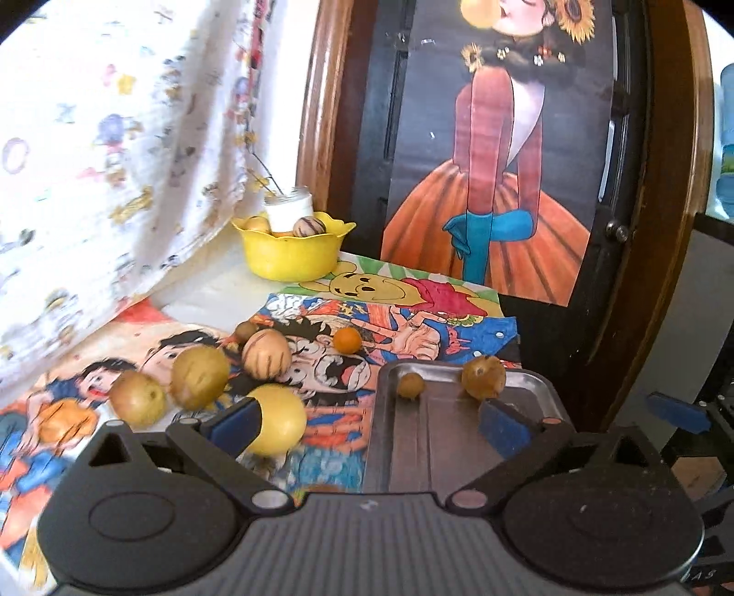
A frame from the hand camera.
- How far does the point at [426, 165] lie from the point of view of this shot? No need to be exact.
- 32 inches
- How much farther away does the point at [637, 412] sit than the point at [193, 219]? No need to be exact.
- 7 inches
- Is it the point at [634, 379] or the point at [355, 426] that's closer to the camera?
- the point at [355, 426]
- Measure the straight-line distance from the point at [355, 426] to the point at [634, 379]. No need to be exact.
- 31 inches
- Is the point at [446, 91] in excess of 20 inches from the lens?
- yes
